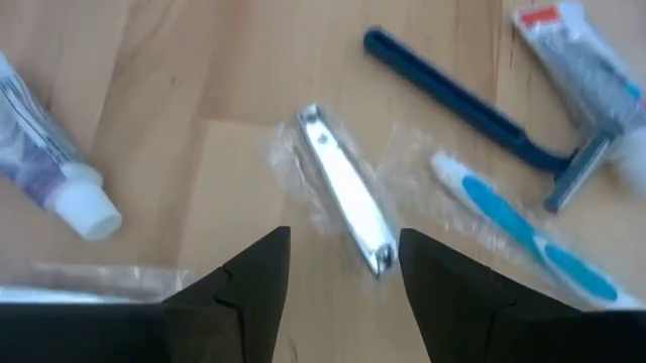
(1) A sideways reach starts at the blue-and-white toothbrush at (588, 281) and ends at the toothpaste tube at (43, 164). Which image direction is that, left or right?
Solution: Left
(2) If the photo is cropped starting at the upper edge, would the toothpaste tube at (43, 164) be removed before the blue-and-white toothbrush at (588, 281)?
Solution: Yes
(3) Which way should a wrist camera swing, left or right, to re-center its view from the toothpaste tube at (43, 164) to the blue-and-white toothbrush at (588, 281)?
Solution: Right
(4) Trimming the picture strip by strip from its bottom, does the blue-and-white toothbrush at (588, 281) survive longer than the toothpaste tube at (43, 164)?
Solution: No
